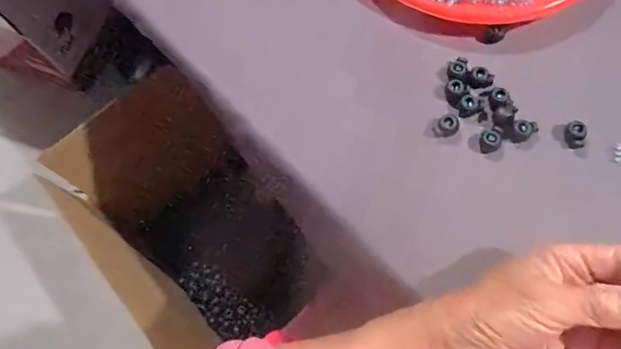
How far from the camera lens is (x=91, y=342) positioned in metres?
1.126

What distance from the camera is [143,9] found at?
0.595 meters

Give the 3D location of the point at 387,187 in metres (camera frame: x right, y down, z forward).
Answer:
(0.061, 0.010, 0.392)

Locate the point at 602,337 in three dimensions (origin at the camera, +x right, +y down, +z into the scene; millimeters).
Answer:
(166, 92, 276)

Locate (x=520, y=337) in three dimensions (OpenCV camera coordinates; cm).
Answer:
(11.2, 8.5, 26.3)

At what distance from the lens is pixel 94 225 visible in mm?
676

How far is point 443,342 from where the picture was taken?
283 mm

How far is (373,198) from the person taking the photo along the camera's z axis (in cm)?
39.3

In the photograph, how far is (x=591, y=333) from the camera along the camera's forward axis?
0.281 meters

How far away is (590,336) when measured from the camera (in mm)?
280

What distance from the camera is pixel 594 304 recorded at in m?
0.252

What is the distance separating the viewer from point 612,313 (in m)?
0.248
